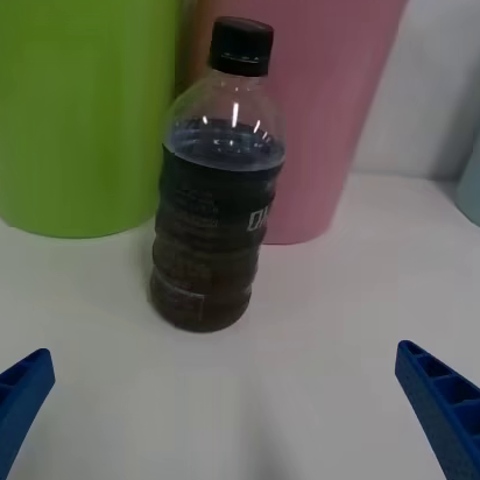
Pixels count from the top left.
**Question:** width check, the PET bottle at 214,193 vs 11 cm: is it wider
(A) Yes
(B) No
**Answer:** B

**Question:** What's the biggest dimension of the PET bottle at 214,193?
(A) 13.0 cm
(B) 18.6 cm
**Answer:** B

